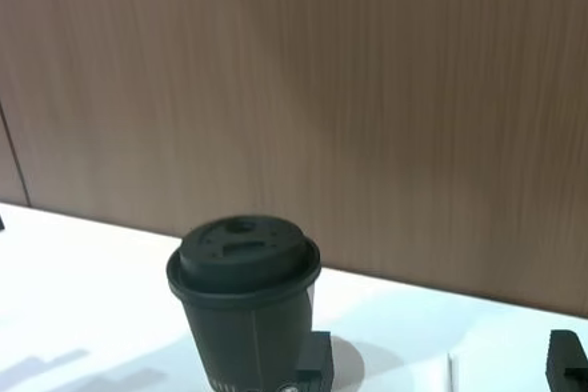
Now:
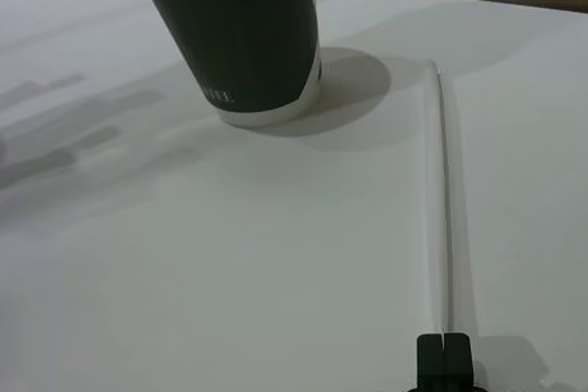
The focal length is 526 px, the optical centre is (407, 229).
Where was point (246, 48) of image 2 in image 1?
[259, 357]
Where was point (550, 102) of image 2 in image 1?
[492, 388]
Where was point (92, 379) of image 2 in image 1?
out of view
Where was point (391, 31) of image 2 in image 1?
[359, 315]
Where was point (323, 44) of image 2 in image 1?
hidden
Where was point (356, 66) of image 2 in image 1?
[334, 349]
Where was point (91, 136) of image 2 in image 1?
out of view
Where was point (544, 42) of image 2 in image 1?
[483, 330]
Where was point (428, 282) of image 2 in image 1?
out of view
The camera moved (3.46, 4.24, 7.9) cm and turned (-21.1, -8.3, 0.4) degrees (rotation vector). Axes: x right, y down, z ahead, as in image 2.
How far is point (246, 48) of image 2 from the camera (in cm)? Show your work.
In image 1: (259, 357)
Lens distortion: small
With the camera's turn undone = (259, 357) rotated by (21.1, 8.3, -0.4) degrees = (342, 160)
Parallax in y = 160 - 48 = 112 px
Pixels from centre = 160 - 229 = -69 px
Depth = (focal length × move down - pixels from centre × move ahead) / parallax = (526 × 4.24 - (-69) × 7.9) / 112 = (2230.24 - (-545.1)) / 112 = 2775.34 / 112 = 24.8 cm
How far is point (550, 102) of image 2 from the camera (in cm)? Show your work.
In image 1: (492, 388)
Lens distortion: small
With the camera's turn undone = (492, 388) rotated by (21.1, 8.3, -0.4) degrees = (569, 190)
Parallax in y = 190 - 102 = 88 px
Pixels from centre = 190 - 229 = -39 px
Depth = (focal length × move down - pixels from centre × move ahead) / parallax = (526 × 4.24 - (-39) × 7.9) / 88 = (2230.24 - (-308.1)) / 88 = 2538.34 / 88 = 28.8 cm
